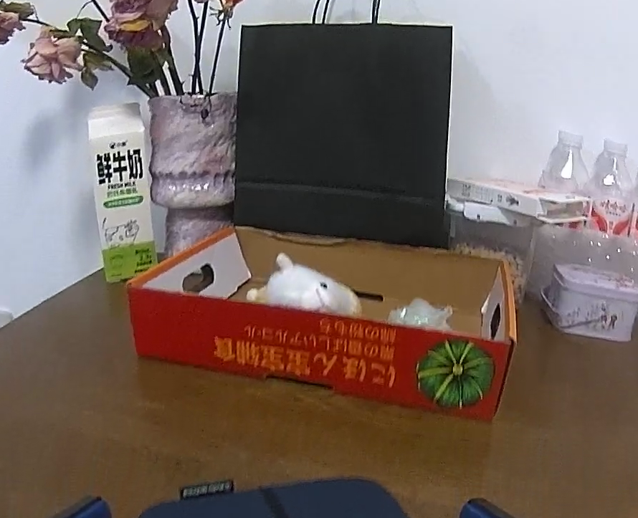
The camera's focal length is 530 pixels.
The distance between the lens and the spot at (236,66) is 73.7 cm.
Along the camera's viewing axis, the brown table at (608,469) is 33.0 cm out.
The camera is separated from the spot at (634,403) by 41.9 cm.
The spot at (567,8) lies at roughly 59.0 cm from the camera.
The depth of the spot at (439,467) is 33.3 cm.
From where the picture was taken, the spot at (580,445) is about 35.8 cm away.
